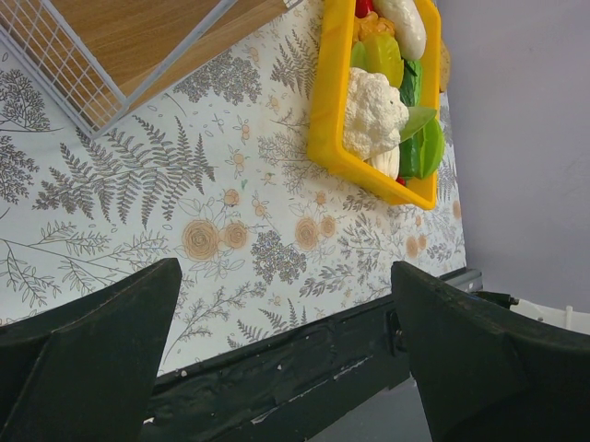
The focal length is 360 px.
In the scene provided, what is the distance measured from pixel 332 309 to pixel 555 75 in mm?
641

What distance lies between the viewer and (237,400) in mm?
363

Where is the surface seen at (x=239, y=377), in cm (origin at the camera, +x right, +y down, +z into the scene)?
(-4.9, 15.6, 36.7)

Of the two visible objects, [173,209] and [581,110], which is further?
[581,110]

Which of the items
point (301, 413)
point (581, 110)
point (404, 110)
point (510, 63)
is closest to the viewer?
point (301, 413)

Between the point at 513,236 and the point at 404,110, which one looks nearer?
the point at 404,110

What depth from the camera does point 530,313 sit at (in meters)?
0.478

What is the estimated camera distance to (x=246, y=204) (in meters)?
0.390

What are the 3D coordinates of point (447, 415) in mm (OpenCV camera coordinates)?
(43, 52, 97)

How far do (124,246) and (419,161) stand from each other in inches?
16.72

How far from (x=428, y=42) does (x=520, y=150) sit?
0.303 m

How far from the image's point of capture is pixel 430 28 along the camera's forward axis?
24.93 inches

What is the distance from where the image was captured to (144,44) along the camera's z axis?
31.2cm

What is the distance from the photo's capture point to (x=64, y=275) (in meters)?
0.269

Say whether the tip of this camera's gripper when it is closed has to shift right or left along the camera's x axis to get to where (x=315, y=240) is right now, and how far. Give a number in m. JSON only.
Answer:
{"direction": "right", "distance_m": 0.037}

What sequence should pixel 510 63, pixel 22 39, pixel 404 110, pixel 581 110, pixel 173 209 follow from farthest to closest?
pixel 510 63 → pixel 581 110 → pixel 404 110 → pixel 173 209 → pixel 22 39

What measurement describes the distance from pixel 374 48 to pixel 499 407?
47.9 centimetres

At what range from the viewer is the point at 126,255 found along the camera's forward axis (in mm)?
301

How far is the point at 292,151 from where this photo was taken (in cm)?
44.4

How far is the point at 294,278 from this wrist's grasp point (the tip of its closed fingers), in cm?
28.4

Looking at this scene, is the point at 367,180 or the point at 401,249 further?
the point at 401,249

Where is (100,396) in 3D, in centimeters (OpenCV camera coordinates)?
(-4.6, 4.2, 8.7)

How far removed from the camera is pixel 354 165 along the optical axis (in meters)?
0.424

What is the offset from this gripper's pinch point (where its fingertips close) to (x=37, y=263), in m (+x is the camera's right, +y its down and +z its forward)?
(-0.179, 0.011, 0.108)

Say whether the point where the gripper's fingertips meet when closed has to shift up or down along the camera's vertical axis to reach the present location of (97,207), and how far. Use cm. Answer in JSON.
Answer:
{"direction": "up", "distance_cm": 3.1}

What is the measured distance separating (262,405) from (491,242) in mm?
643

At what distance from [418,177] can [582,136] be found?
0.372 metres
